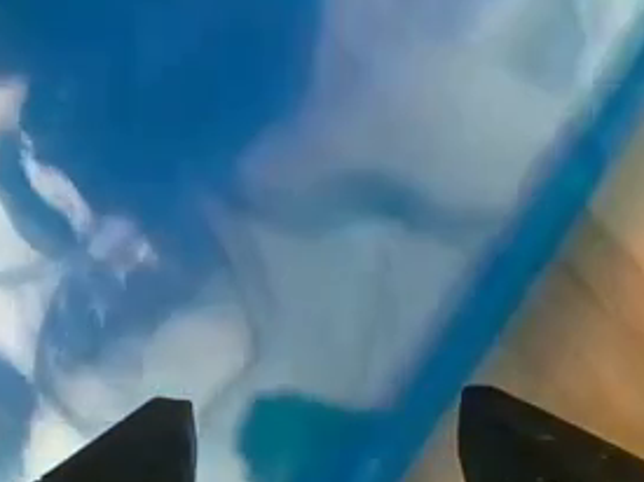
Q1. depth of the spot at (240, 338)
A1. 14 cm.

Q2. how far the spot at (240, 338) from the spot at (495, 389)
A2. 5 cm.

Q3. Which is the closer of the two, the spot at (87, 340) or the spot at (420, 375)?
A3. The spot at (420, 375).

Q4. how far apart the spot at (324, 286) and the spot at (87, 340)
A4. 6 cm.

